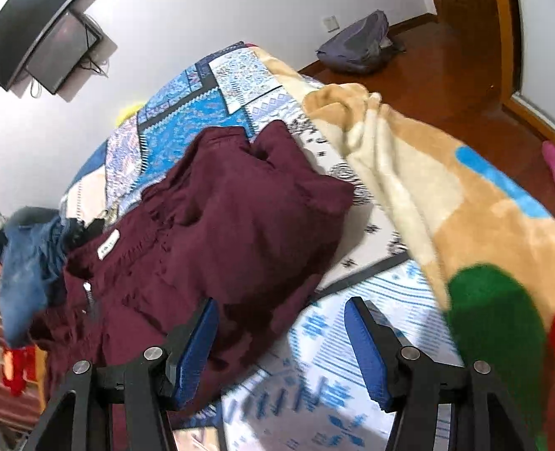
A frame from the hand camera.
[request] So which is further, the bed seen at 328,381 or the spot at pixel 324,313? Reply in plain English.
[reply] Between the bed seen at 328,381 and the spot at pixel 324,313, the greater distance from the camera belongs to the spot at pixel 324,313.
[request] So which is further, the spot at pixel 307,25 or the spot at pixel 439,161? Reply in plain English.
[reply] Between the spot at pixel 307,25 and the spot at pixel 439,161, the greater distance from the camera belongs to the spot at pixel 307,25.
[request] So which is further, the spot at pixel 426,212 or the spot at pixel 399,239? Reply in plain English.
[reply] Between the spot at pixel 426,212 and the spot at pixel 399,239, the greater distance from the camera belongs to the spot at pixel 426,212.
